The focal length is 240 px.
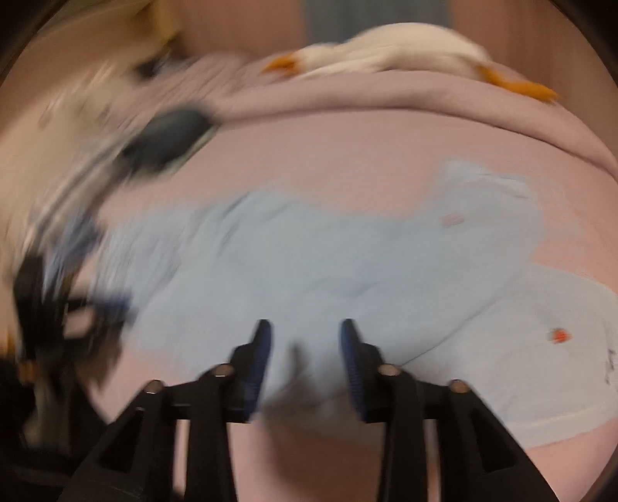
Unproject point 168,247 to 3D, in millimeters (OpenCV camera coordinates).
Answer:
(-182, -21, 273)

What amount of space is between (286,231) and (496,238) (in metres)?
0.235

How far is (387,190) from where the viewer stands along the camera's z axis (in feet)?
0.911

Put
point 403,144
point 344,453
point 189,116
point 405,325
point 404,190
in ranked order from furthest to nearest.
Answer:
point 189,116, point 403,144, point 404,190, point 405,325, point 344,453

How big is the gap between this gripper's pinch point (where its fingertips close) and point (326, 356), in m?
0.057

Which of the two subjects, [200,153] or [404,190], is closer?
[404,190]

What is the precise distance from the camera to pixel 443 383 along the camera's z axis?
13.3 cm

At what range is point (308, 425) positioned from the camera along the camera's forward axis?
0.459ft

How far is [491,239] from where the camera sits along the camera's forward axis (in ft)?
0.650

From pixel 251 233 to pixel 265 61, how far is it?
112.8 cm

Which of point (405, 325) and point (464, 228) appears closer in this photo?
point (405, 325)

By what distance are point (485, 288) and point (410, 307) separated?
78mm

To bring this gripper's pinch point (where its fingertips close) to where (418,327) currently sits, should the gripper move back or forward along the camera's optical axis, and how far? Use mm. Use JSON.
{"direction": "forward", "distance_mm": 38}

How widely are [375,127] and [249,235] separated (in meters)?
0.331

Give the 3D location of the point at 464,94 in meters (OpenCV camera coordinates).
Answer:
(0.333, -0.357, 0.325)

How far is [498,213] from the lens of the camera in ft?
0.707

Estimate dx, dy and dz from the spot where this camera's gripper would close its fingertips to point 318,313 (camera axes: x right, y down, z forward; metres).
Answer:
(0.008, 0.006, 0.068)

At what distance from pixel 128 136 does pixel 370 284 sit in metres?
0.854

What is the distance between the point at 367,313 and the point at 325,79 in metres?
0.561

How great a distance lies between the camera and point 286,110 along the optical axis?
1.532 ft

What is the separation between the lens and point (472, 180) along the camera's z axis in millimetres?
259

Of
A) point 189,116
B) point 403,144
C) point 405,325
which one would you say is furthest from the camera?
point 189,116

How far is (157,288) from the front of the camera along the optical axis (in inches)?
9.91

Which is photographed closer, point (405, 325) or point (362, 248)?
point (405, 325)

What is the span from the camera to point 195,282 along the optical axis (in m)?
0.246

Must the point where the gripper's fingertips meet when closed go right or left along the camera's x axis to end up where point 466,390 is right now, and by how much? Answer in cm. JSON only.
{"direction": "right", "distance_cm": 5.4}

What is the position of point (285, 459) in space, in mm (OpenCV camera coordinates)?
(-16, 138, 125)
